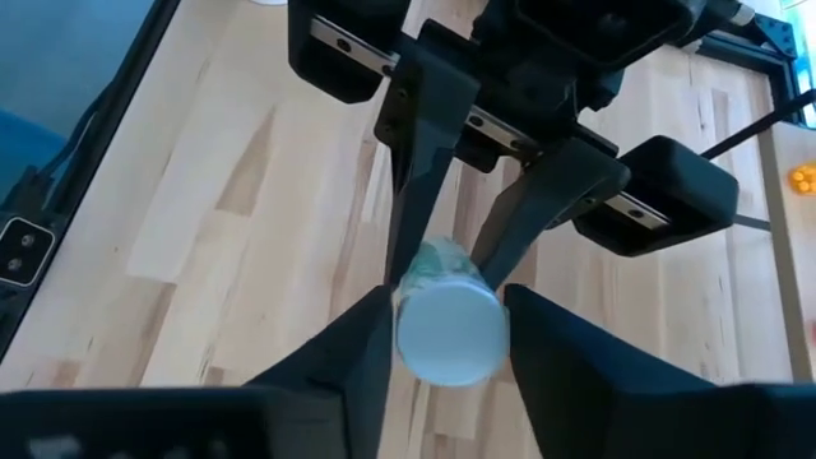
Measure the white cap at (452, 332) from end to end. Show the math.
True size ≈ 2.6 cm
Endpoints: (397, 332), (508, 332)
Size in the image = 508 - 397 = 111 px
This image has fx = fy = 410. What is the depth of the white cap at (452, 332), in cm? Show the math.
Distance from the camera = focal length * true size / size in the image = 410 * 2.6 / 111 = 9.6 cm
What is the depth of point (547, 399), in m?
0.08
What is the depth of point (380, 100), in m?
0.42
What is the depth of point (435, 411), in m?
0.34
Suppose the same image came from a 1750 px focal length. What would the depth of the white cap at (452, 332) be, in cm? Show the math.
Distance from the camera = focal length * true size / size in the image = 1750 * 2.6 / 111 = 41.0 cm
